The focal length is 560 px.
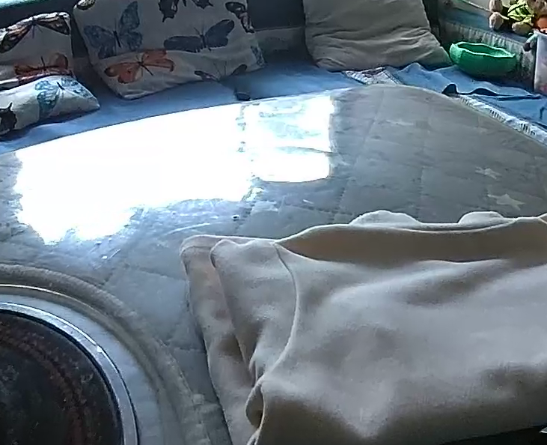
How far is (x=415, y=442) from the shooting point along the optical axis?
0.184 m

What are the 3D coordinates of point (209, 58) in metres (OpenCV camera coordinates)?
(-0.223, -0.582, 1.886)

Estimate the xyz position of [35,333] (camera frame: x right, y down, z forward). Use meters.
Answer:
(-0.126, 0.053, 0.269)

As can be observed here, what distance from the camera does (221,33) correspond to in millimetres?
1906

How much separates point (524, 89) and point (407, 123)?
1.666 m

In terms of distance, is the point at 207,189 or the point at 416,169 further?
the point at 416,169

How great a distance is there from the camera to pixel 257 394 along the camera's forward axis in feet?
0.610

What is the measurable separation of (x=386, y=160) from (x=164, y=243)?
214 mm

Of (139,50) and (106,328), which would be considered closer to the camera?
(106,328)

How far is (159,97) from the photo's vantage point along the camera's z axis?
1.704 meters

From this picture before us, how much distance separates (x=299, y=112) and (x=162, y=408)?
396mm

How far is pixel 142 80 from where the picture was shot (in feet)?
5.735

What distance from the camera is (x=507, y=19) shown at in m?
2.108

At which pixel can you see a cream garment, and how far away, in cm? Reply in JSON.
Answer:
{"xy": [441, 333], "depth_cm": 22.7}

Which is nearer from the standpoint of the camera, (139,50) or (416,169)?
(416,169)

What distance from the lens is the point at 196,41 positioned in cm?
186.6

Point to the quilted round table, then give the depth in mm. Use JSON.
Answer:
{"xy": [299, 168], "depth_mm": 439}

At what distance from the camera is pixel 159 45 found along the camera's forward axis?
1.813m

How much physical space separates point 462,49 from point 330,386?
212.5 cm
